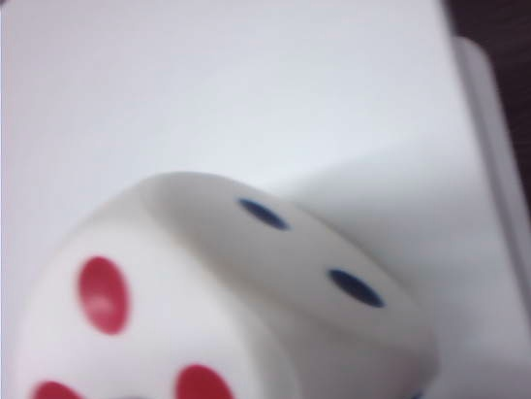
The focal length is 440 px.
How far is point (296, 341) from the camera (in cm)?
8.4
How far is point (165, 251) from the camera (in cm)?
9.0
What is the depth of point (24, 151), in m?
0.255
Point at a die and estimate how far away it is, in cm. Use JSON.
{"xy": [201, 300], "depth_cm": 8.4}
